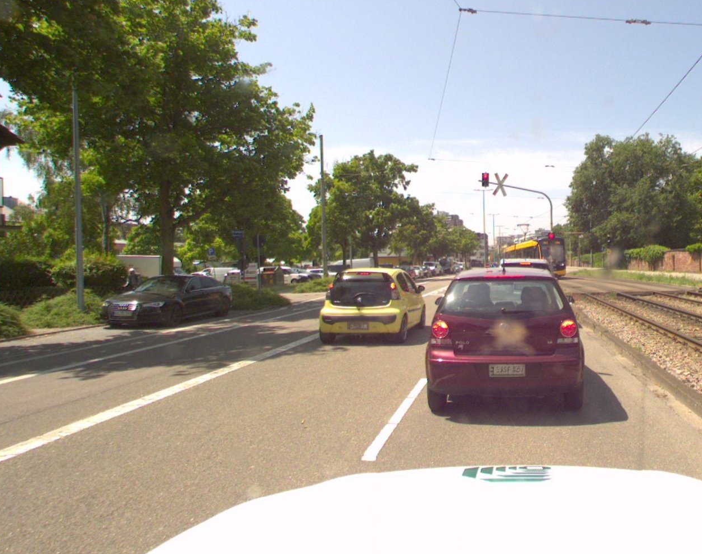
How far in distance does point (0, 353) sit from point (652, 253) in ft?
164

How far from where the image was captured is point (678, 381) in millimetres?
5621

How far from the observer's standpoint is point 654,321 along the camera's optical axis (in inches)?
479

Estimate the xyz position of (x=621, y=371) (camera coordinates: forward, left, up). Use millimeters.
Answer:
(6948, -3748, -1327)

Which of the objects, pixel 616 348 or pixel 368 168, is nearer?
pixel 616 348

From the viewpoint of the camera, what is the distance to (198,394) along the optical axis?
7218 millimetres

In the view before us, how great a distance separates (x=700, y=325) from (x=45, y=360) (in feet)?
44.3

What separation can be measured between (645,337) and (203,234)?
33574 mm

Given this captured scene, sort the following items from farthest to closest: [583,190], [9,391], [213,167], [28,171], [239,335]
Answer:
[583,190]
[28,171]
[213,167]
[239,335]
[9,391]

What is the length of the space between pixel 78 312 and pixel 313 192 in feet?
85.9

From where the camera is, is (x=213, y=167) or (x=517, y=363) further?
(x=213, y=167)

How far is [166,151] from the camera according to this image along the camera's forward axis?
20.7 meters

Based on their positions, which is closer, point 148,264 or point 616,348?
point 616,348

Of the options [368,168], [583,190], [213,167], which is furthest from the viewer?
[583,190]

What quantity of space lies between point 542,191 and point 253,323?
1832 centimetres

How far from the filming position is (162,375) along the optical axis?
8766 mm

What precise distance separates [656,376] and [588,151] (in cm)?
6820

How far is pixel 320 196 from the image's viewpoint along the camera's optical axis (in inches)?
1677

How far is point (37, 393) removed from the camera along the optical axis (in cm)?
827

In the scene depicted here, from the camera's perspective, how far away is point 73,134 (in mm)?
18749

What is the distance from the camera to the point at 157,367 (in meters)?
9.45

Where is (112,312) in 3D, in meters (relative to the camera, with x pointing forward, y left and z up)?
(17.03, 6.03, -0.90)

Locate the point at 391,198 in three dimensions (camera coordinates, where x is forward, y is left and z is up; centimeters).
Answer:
(5032, -401, 711)
